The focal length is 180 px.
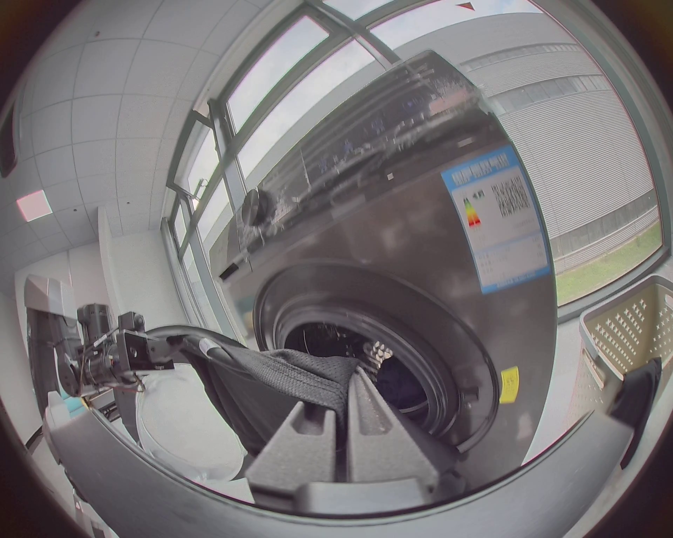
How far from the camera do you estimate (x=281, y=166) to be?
0.713 ft

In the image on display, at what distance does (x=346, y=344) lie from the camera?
64.6 cm

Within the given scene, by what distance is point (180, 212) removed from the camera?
252.8 centimetres

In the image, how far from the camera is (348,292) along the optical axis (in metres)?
0.22

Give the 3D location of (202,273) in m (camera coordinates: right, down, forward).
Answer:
(-2.020, 0.064, 2.369)

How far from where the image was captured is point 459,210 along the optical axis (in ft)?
0.42

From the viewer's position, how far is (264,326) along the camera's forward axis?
361 millimetres

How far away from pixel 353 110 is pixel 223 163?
1829mm

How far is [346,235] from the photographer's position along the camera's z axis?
0.19m

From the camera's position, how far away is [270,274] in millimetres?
283

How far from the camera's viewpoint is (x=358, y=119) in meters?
0.15

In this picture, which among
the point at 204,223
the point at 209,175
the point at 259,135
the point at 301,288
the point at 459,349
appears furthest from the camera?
the point at 204,223

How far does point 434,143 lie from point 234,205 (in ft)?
5.31

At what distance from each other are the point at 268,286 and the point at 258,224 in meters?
0.11

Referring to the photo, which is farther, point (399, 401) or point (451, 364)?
point (399, 401)

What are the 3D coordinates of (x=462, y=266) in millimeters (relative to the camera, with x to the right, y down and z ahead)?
(108, -2, 138)

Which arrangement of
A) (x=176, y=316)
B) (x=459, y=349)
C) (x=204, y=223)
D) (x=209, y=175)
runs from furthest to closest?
(x=176, y=316) → (x=204, y=223) → (x=209, y=175) → (x=459, y=349)

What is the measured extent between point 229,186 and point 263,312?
1.53 metres

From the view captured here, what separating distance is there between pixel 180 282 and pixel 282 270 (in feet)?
13.02

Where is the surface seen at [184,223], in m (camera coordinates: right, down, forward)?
(-2.494, -0.736, 2.400)

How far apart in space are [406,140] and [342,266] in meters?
0.14

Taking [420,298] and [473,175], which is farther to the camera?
[420,298]
